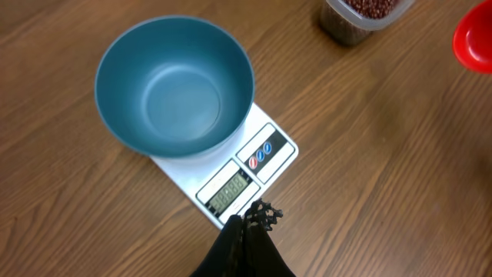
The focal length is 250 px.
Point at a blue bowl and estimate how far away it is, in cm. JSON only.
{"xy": [174, 77], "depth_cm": 33.0}
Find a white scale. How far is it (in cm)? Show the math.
Position in the image: (224, 177)
Edge pixels: (186, 195), (269, 117)
Size in the image = sqrt((269 - 186)**2 + (195 - 117)**2) = 114 px
Real size ~ 15.2 cm
Distance = focal length * real size / size in the image = 250 * 15.2 / 114 = 33.3 cm
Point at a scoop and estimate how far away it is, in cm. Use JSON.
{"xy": [472, 39], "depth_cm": 21.9}
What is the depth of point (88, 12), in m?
0.395
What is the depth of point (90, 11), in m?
0.396
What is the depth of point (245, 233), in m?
0.082
